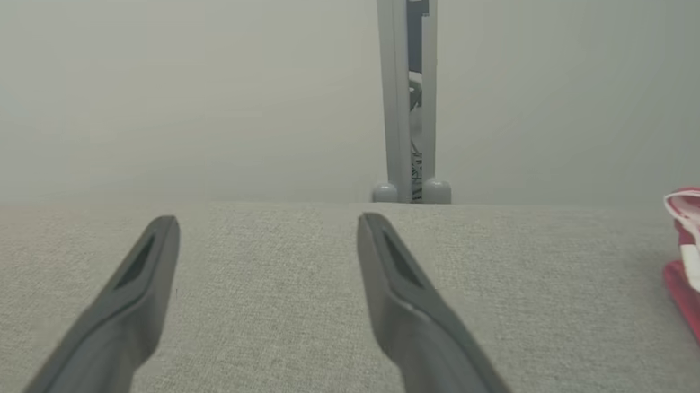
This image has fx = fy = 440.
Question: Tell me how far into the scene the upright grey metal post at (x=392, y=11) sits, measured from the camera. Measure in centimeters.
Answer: 56.3cm.

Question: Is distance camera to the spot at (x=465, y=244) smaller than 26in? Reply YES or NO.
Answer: YES.

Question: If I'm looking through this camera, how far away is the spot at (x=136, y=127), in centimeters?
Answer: 67.6cm.

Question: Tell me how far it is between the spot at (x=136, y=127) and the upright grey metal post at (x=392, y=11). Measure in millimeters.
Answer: 431mm.

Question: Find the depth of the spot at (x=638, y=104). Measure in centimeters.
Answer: 58.2cm.

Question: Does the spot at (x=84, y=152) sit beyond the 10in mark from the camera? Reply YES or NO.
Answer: YES.

